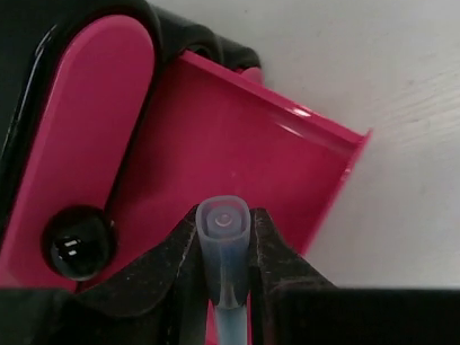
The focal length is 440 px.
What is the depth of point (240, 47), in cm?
26.5
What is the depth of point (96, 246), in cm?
17.4
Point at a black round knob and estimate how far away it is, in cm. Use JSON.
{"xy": [79, 237], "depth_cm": 17.2}
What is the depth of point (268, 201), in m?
0.232
